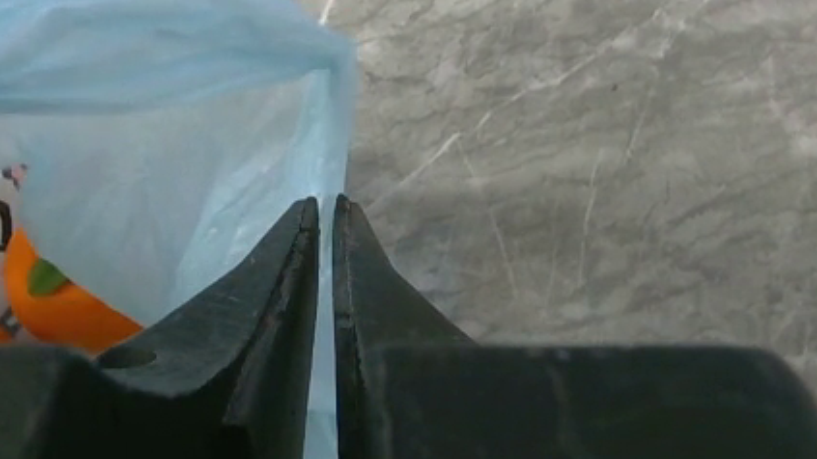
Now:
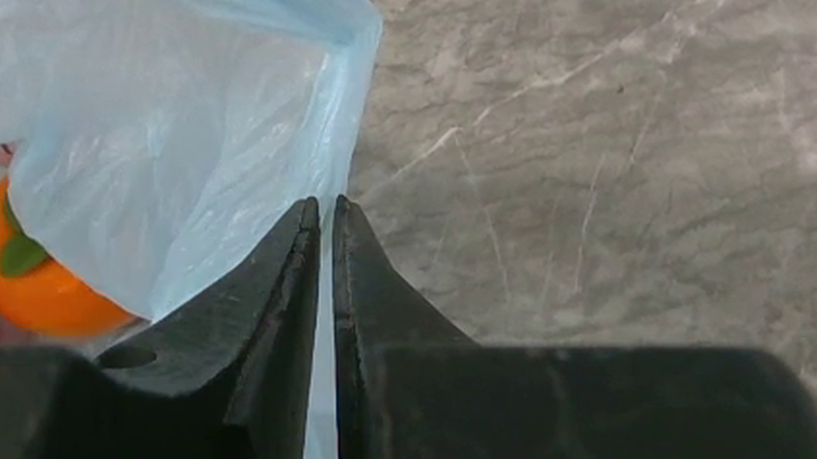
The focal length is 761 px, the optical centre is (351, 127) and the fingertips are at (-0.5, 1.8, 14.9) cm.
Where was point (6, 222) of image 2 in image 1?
[29, 247]
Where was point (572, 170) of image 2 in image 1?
[571, 167]
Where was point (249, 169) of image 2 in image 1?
[246, 186]
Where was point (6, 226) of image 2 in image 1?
[30, 251]
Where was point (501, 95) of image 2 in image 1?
[500, 99]
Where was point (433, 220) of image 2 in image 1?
[440, 224]
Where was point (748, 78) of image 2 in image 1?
[738, 68]
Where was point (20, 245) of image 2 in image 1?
[41, 268]
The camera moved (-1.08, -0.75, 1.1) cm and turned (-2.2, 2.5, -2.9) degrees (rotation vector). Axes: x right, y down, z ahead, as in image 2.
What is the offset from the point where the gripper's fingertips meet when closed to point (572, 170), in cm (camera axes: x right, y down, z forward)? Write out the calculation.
In image 1: (571, 167)
Lens distortion: small
With the camera's turn undone = (571, 167) rotated by (2.2, -2.5, 2.9) degrees = (534, 148)
Parallax in x = 534 - 572 = -38 px
Pixels from centre = 534 - 351 = 183 px
Depth = (focal length × move right - pixels from centre × move ahead) / parallax = (761 × (-1.08) - 183 × 1.1) / (-38) = (-821.88 - 201.3) / (-38) = -1023.18 / (-38) = 26.9 cm
Right of the camera = (x - centre x) × depth / focal length = (572 - 351) × 26.9 / 761 = 7.8 cm
Down from the camera = (y - centre y) × depth / focal length = (170 - 127) × 26.9 / 761 = 1.5 cm
Offset = (right, down, depth) - fingertips = (7.8, 1.5, 26.9) - (-0.5, 1.8, 14.9) = (8.3, -0.3, 12.0) cm
Between the fingers? no
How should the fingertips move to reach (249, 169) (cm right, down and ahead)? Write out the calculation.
In image 1: (246, 186)
Lens distortion: small
With the camera's turn undone = (246, 186) rotated by (2.2, -2.5, 2.9) degrees = (210, 151)
Parallax in x = 210 - 249 = -39 px
Pixels from centre = 210 - 351 = -141 px
Depth = (focal length × move right - pixels from centre × move ahead) / parallax = (761 × (-1.08) - (-141) × 1.1) / (-39) = (-821.88 - (-155.1)) / (-39) = -666.78 / (-39) = 17.1 cm
Right of the camera = (x - centre x) × depth / focal length = (249 - 351) × 17.1 / 761 = -2.3 cm
Down from the camera = (y - centre y) × depth / focal length = (169 - 127) × 17.1 / 761 = 0.9 cm
Offset = (right, down, depth) - fingertips = (-2.3, 0.9, 17.1) - (-0.5, 1.8, 14.9) = (-1.8, -0.9, 2.2) cm
Between the fingers? no
